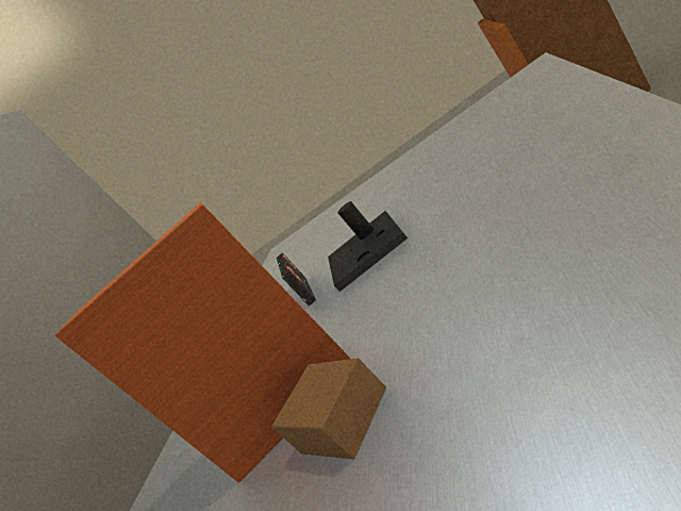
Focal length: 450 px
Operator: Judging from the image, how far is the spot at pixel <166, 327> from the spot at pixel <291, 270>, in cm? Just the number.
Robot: 25.1
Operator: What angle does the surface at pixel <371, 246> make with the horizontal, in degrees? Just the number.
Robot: 2
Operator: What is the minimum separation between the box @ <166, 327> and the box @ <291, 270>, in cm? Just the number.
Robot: 13.4
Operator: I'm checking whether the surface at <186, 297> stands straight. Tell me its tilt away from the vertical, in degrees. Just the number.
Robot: 0
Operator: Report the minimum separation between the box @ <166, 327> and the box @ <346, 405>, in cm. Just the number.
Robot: 0.6
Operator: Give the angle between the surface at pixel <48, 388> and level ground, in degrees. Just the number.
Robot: 90
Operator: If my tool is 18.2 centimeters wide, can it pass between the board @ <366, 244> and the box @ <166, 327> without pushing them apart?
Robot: no
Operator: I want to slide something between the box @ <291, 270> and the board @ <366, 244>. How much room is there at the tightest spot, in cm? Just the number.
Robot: 3.6
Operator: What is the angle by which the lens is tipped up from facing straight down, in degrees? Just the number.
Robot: 72
